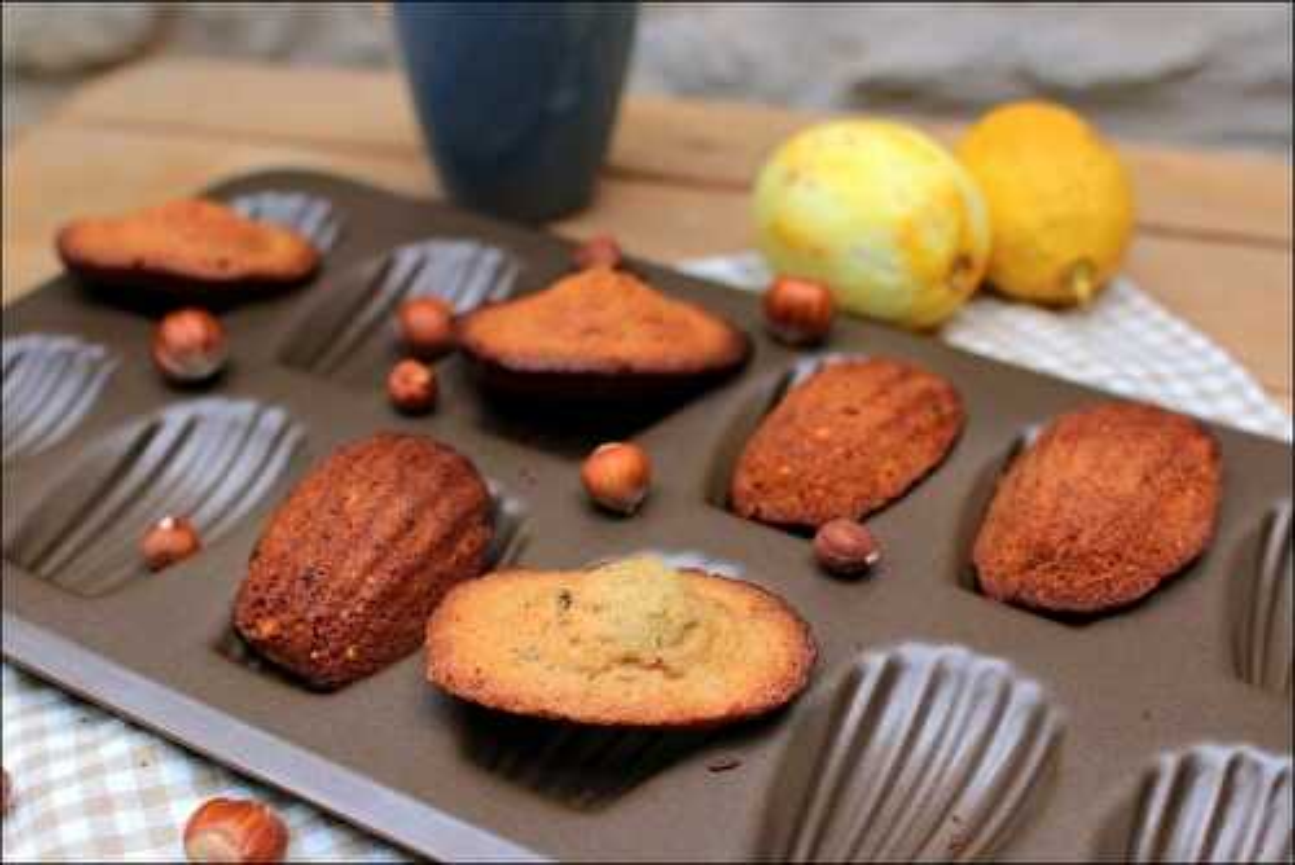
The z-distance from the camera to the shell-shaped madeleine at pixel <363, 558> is 510 millimetres.
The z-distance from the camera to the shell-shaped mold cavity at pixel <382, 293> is 640 millimetres.
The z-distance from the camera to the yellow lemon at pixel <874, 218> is 603 millimetres.
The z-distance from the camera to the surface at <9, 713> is 519 millimetres.
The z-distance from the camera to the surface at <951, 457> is 551 millimetres.
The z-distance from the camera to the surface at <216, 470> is 574 millimetres.
